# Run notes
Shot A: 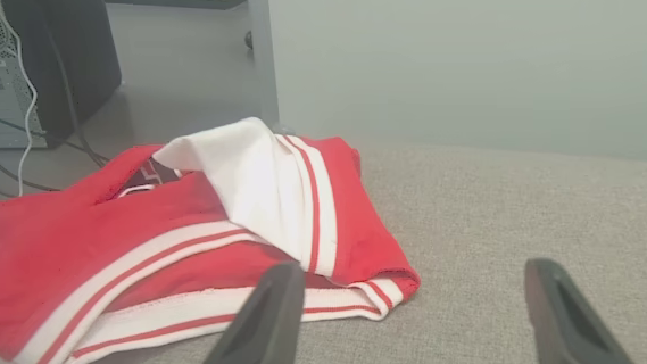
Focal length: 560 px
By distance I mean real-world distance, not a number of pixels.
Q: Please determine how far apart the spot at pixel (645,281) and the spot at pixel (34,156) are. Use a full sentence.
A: The actual distance between the spot at pixel (645,281) and the spot at pixel (34,156) is close to 53.3 inches.
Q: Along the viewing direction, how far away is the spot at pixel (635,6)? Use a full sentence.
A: The spot at pixel (635,6) is at a depth of 23.8 inches.
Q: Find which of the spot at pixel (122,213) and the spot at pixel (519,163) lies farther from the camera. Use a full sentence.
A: Depth comparison of the spot at pixel (122,213) and the spot at pixel (519,163): the farther is the spot at pixel (519,163).
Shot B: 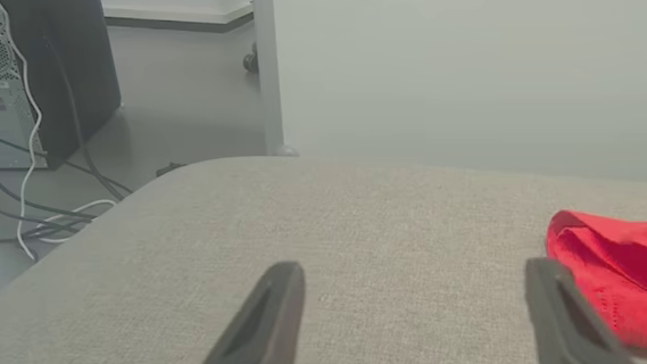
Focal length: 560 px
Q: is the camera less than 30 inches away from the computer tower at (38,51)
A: nope
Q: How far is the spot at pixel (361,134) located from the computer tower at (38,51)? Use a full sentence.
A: The distance from the spot at pixel (361,134) to the computer tower at (38,51) is 32.0 inches.
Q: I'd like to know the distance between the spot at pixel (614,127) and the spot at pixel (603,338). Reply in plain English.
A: Straight-line distance, the spot at pixel (614,127) to the spot at pixel (603,338): 27.5 inches.
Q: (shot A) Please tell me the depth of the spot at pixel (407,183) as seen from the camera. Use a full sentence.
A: Measured from the camera, the spot at pixel (407,183) is 15.8 inches away.
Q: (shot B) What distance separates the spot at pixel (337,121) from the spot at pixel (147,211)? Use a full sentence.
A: The Euclidean distance from the spot at pixel (337,121) to the spot at pixel (147,211) measures 15.8 inches.
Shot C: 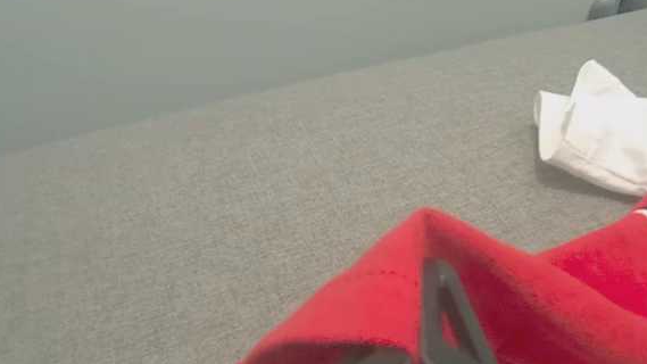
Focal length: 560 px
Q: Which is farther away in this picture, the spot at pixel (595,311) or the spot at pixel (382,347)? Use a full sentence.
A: Of the spot at pixel (595,311) and the spot at pixel (382,347), the one sitting further away is the spot at pixel (595,311).
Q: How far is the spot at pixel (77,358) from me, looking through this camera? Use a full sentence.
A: From the lens, the spot at pixel (77,358) is about 7.9 inches away.
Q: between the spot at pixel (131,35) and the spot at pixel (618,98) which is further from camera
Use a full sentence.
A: For the spot at pixel (131,35) versus the spot at pixel (618,98), the deeper object is the spot at pixel (131,35).
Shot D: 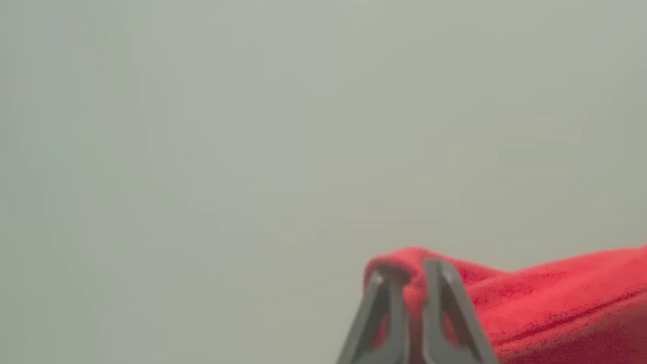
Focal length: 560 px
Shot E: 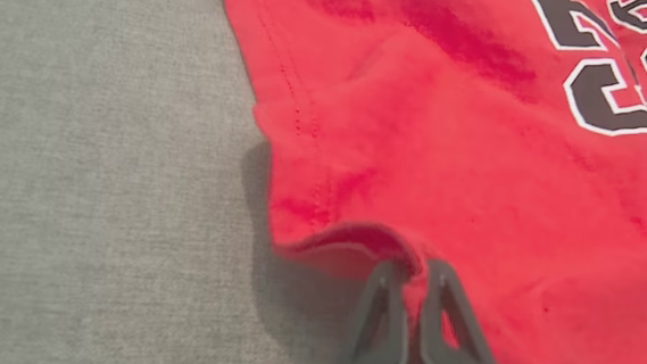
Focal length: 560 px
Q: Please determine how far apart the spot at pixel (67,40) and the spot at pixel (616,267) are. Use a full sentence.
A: The vector from the spot at pixel (67,40) to the spot at pixel (616,267) has a length of 7.7 inches.
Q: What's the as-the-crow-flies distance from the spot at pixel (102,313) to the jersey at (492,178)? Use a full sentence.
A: As the crow flies, the spot at pixel (102,313) to the jersey at (492,178) is 4.7 inches.
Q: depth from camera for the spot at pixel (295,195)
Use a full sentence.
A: Measured from the camera, the spot at pixel (295,195) is 6.4 inches away.
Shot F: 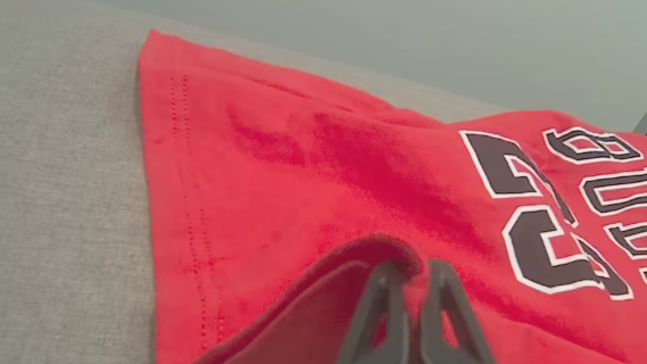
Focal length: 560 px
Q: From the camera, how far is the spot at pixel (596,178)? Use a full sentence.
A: The z-distance from the camera to the spot at pixel (596,178) is 11.6 inches.
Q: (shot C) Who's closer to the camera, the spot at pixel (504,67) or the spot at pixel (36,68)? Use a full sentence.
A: The nearer to the camera, of the spot at pixel (504,67) and the spot at pixel (36,68), is the spot at pixel (504,67).
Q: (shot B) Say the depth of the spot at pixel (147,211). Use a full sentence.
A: The spot at pixel (147,211) lies at roughly 17.5 inches from the camera.
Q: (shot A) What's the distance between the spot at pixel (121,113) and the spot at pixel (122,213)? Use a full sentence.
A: Taking depth into account, the spot at pixel (121,113) and the spot at pixel (122,213) are 53.7 inches apart.
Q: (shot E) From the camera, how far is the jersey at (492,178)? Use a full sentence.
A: In camera coordinates, the jersey at (492,178) has a depth of 7.3 inches.
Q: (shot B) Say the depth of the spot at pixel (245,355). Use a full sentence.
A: The spot at pixel (245,355) lies at roughly 3.2 inches from the camera.
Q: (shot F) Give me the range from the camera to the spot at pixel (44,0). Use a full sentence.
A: The camera sees the spot at pixel (44,0) at a depth of 12.7 inches.
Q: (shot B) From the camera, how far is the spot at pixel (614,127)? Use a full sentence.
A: The spot at pixel (614,127) lies at roughly 26.9 inches from the camera.
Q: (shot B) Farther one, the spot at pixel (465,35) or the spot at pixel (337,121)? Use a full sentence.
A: Measured from the camera, the farther of the spot at pixel (465,35) and the spot at pixel (337,121) is the spot at pixel (337,121).
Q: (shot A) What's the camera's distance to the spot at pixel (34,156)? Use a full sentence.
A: The depth at the spot at pixel (34,156) is 53.6 inches.
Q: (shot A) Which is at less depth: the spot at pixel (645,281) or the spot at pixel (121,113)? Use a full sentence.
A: The nearer to the camera, of the spot at pixel (645,281) and the spot at pixel (121,113), is the spot at pixel (645,281).
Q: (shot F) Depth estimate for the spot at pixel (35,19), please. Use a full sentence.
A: The distance between the lens and the spot at pixel (35,19) is 11.9 inches.
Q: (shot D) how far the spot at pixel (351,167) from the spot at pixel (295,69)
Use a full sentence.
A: Measured in 3D, the distance from the spot at pixel (351,167) to the spot at pixel (295,69) is 4.0 inches.
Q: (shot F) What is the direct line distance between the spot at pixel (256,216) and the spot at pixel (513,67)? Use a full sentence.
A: Taking depth into account, the spot at pixel (256,216) and the spot at pixel (513,67) are 22.1 inches apart.
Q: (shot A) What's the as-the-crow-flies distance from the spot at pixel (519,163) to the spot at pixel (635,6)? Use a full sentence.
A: Measured in 3D, the distance from the spot at pixel (519,163) to the spot at pixel (635,6) is 13.0 inches.
